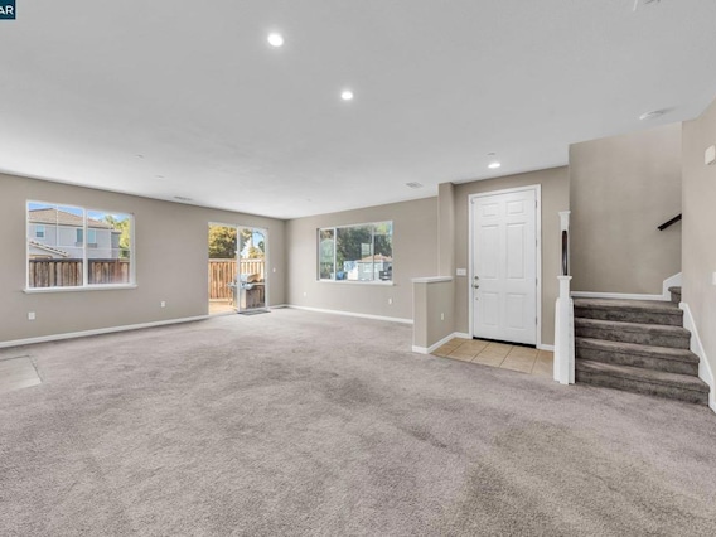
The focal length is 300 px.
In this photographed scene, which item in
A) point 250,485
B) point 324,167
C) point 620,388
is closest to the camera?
point 250,485

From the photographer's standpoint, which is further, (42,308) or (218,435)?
(42,308)

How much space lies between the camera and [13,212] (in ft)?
14.6

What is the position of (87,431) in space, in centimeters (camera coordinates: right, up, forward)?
(-208, -125, 220)

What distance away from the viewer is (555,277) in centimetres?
465

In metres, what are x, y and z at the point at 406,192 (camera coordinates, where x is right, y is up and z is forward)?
(0.93, 1.51, 6.09)

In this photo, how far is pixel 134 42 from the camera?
1.86m

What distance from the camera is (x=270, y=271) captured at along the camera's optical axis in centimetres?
868

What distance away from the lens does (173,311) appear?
6477mm

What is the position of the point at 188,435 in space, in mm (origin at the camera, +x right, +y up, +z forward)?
(-1275, -1248, 2196)

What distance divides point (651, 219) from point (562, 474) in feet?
14.7

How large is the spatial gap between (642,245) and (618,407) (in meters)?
3.04

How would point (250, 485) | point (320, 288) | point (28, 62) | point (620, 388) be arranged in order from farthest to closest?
point (320, 288) > point (620, 388) > point (28, 62) > point (250, 485)

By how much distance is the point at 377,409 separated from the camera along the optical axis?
8.89 ft

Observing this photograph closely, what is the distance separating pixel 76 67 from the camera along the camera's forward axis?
6.83ft

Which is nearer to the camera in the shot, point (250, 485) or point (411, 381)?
point (250, 485)

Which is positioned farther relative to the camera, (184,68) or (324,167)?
(324,167)

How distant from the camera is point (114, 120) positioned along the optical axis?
286 centimetres

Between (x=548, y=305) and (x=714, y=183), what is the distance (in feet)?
7.40

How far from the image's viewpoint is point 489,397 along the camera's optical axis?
119 inches

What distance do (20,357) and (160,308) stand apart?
241 centimetres

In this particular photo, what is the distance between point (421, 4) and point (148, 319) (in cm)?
690

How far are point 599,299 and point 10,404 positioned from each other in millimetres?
7111
